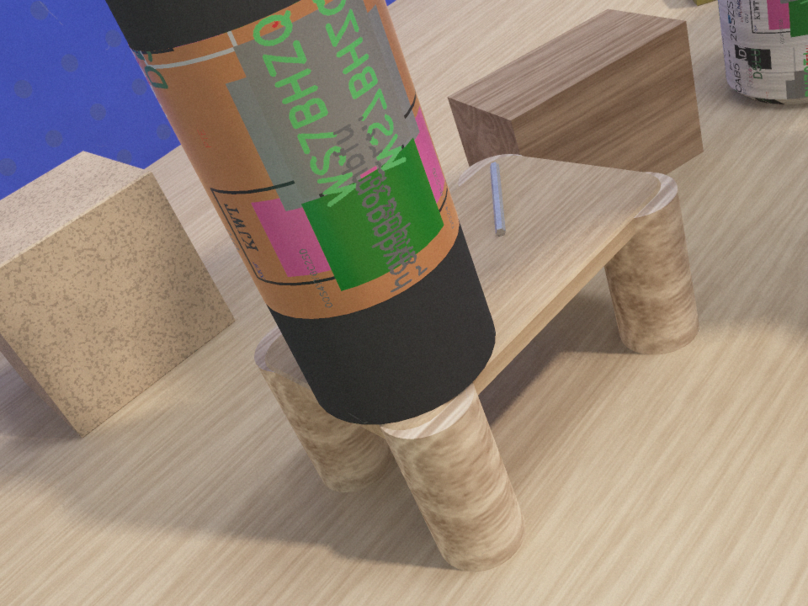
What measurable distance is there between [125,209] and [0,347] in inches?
4.17

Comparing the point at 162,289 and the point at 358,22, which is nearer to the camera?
the point at 358,22

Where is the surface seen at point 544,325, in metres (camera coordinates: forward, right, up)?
(0.257, 0.043, -0.007)

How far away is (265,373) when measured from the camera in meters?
0.278

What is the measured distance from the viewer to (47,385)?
14.68 inches

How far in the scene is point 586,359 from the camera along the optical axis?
32.2cm

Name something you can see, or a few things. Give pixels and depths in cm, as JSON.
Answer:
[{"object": "block", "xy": [591, 98], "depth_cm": 36.8}]

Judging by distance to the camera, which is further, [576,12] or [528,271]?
[576,12]

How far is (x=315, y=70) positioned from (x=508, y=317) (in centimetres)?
10.7

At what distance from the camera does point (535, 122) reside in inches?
14.14

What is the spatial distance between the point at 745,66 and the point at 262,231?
1.053 feet

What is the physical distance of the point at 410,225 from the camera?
0.675ft

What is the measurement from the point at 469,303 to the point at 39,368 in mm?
229

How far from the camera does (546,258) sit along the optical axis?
0.273 meters

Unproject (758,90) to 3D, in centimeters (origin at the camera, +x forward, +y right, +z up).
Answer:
(42.3, 18.1, 10.9)

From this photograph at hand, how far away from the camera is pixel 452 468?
0.769ft

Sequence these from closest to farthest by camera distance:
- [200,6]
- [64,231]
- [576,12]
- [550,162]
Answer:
[200,6]
[550,162]
[64,231]
[576,12]

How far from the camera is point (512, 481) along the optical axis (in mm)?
286
